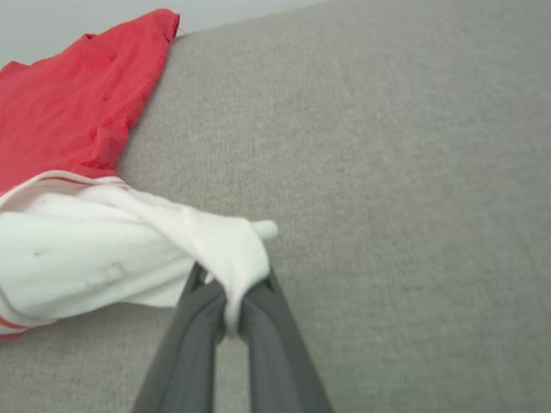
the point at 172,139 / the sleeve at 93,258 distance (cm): 13.0
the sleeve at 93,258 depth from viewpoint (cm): 11.6
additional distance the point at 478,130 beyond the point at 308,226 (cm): 3.2
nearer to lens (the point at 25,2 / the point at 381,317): point at 381,317
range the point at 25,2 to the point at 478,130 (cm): 59.4
